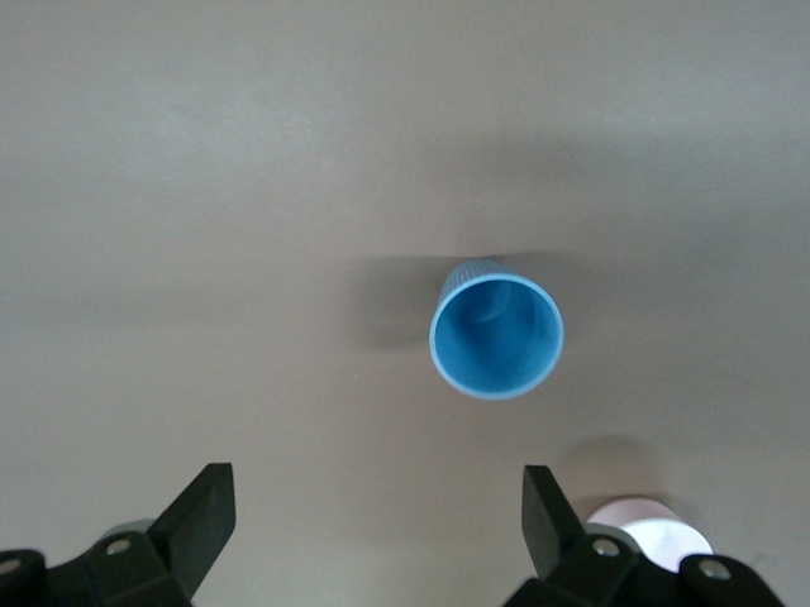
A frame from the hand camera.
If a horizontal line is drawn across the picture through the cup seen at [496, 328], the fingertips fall below it.
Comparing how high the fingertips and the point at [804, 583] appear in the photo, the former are higher.
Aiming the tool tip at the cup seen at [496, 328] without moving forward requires 0.081m to the right and 0.026m up.
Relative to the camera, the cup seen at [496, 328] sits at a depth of 0.395m.
